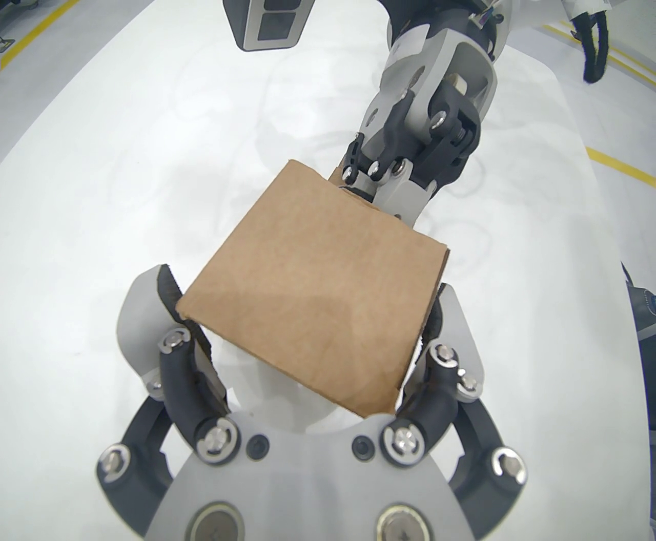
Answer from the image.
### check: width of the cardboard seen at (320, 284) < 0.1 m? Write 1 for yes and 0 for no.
1

